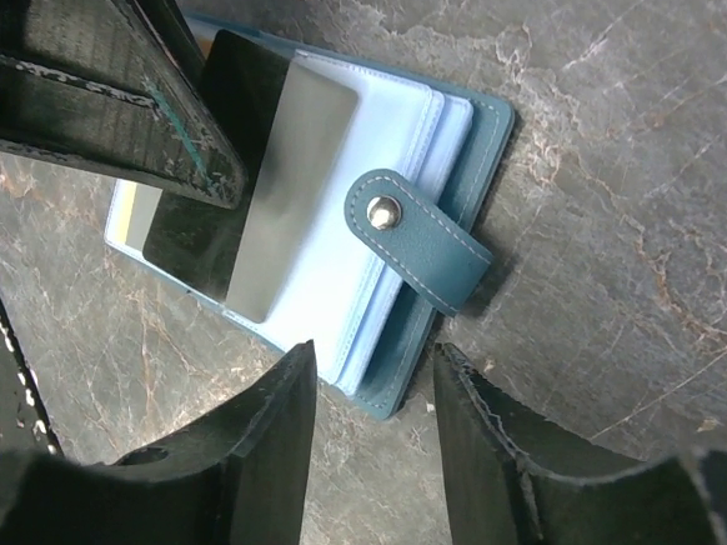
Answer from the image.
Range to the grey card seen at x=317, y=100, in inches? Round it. Maybe 7 in.
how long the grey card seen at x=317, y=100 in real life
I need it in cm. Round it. 8 cm end to end.
